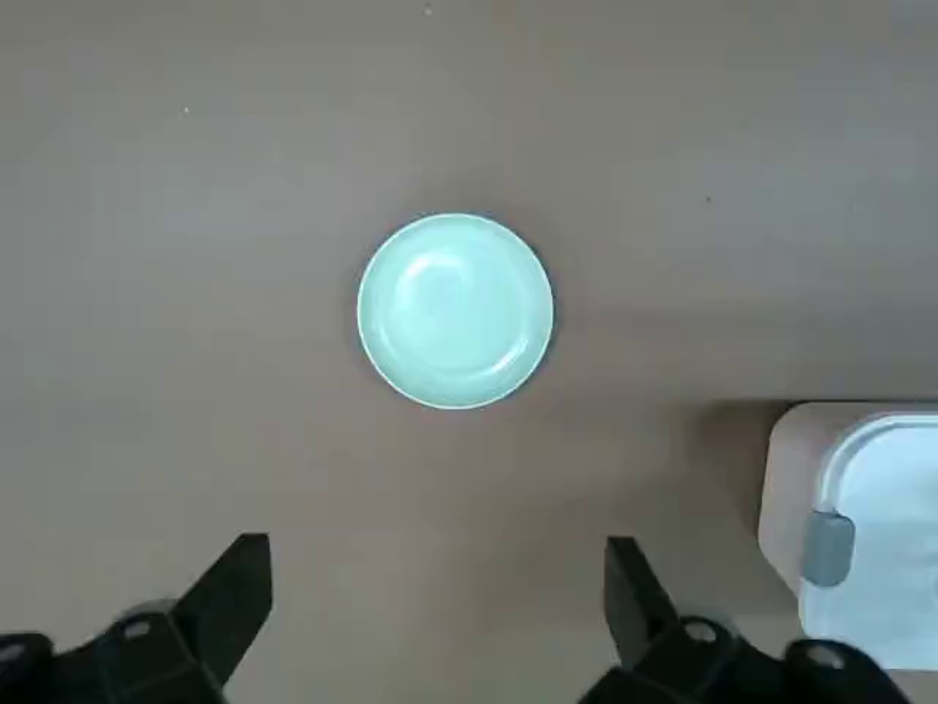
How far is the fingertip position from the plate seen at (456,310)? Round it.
18 in from the fingertips.

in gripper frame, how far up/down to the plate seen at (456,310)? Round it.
It's 2 in up.

